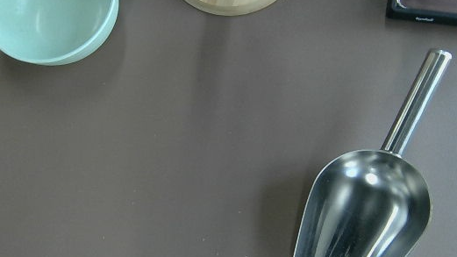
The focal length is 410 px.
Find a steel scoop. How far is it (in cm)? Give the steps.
Pixel: (365, 225)
Edge pixels: (345, 154), (430, 207)
Size in the image = sqrt((430 - 345)^2 + (207 - 154)^2) = 100 px
Physical size ≈ 7.9 cm
Depth = focal length * physical size / size in the image = 410 * 7.9 / 100 = 32.4 cm
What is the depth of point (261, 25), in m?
0.409
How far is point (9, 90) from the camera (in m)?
0.429
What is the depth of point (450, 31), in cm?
38.7
